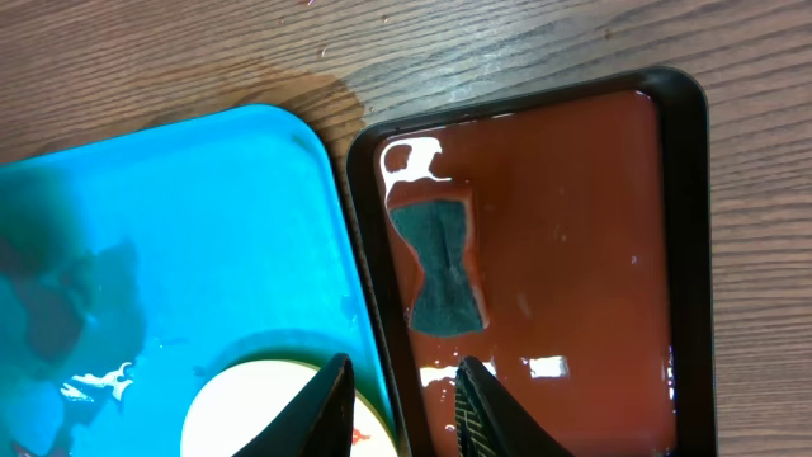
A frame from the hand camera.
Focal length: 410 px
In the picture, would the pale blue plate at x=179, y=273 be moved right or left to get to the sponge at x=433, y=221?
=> right
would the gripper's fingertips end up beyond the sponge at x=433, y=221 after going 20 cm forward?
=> Yes
